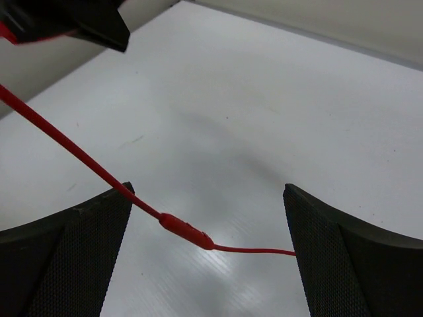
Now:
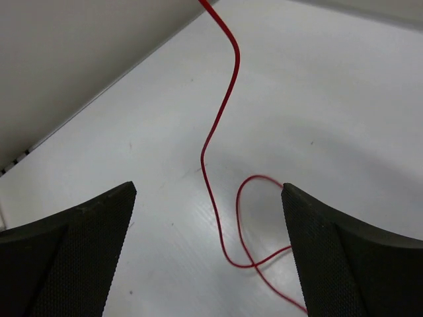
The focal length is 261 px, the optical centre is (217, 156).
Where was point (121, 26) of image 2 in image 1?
hidden
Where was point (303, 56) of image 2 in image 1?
[228, 54]
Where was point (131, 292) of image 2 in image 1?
hidden
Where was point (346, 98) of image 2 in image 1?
[256, 85]
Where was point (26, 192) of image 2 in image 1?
out of view
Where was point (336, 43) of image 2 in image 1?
[254, 45]
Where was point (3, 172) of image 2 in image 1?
out of view
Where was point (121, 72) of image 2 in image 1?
[74, 66]
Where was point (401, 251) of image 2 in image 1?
on the gripper
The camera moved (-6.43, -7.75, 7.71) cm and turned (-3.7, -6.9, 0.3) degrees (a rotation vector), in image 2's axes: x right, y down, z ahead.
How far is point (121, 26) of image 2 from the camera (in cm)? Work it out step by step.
In image 1: hidden, so can't triangulate
Depth by eye ≈ 56.7 cm
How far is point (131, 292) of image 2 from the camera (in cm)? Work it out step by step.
In image 1: hidden, so can't triangulate
Depth by eye ≈ 32.3 cm
